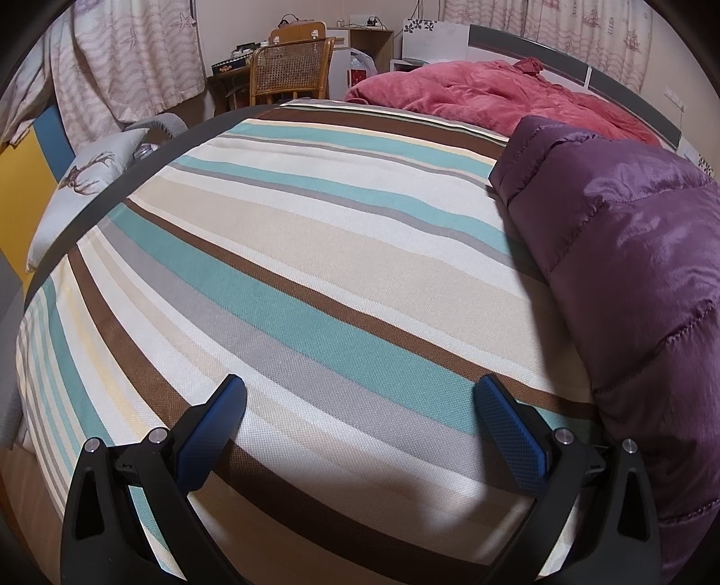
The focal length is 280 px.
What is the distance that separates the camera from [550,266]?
11.0 centimetres

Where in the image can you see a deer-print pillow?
(86, 189)

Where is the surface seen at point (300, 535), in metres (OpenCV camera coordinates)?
(-0.022, 0.085, 0.073)

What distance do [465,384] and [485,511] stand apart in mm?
56

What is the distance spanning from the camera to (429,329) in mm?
124

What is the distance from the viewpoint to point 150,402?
100 mm

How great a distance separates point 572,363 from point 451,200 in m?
0.134

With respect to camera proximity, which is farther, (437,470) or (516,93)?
(516,93)

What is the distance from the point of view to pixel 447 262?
0.147 metres

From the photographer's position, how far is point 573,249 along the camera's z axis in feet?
0.298

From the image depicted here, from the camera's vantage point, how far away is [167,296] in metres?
0.137

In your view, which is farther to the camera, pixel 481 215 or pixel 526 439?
pixel 481 215

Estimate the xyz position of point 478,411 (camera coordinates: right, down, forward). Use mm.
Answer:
(49, 45, 100)

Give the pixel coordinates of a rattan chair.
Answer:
(293, 68)

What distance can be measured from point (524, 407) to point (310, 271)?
0.391 ft

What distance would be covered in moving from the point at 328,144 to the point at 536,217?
207mm

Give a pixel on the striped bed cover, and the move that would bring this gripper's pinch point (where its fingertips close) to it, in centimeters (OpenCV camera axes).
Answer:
(315,270), offset (-2.3, -5.2, 1.5)

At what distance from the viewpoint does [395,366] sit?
114mm

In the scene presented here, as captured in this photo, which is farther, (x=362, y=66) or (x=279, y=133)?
(x=362, y=66)

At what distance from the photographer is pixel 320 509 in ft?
0.262
